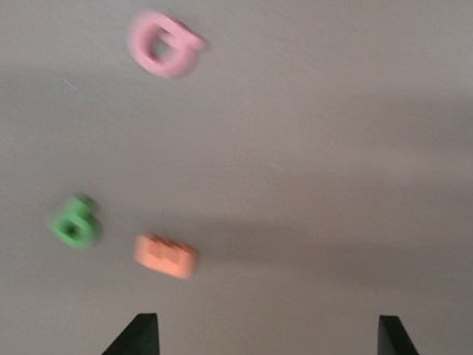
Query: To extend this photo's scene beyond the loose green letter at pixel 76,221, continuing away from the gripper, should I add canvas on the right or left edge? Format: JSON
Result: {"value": "left"}
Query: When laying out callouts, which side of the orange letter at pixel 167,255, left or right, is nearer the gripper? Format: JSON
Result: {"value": "right"}
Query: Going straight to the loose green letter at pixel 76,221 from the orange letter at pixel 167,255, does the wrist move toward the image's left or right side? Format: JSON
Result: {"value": "left"}
